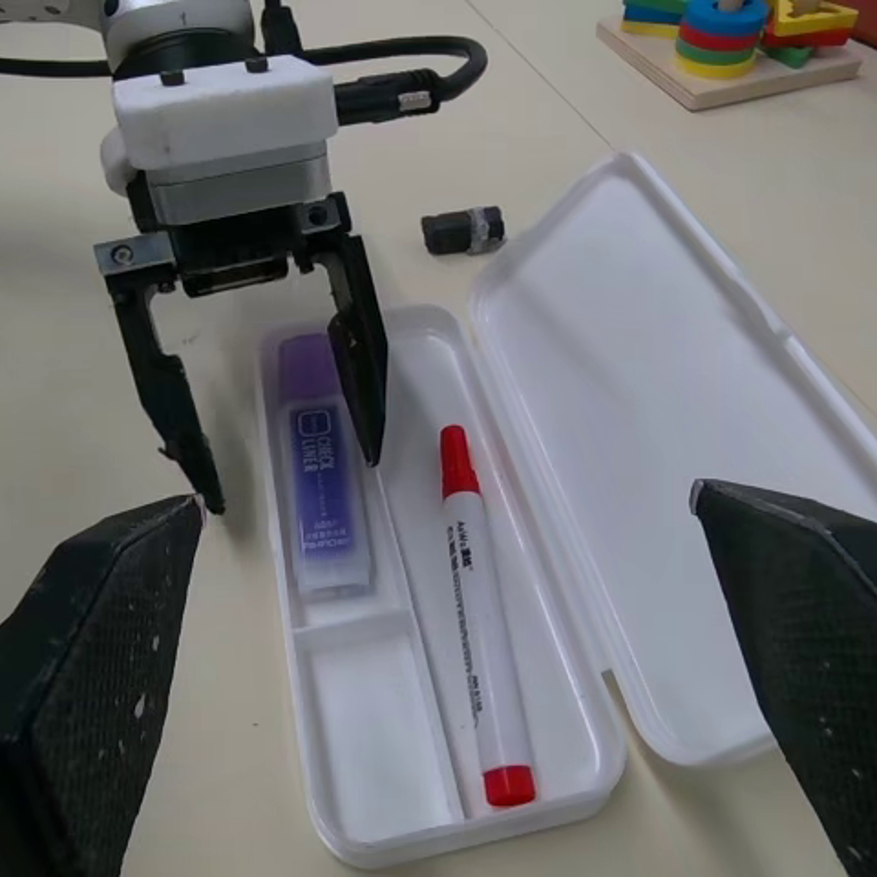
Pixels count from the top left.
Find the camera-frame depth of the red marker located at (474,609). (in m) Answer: 0.245 m
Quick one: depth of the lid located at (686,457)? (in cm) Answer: 21.8 cm
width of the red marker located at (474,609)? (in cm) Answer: 1.5 cm
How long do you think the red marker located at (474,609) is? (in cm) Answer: 13.5 cm
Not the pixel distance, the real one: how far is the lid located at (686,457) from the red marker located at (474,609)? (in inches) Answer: 3.3 in
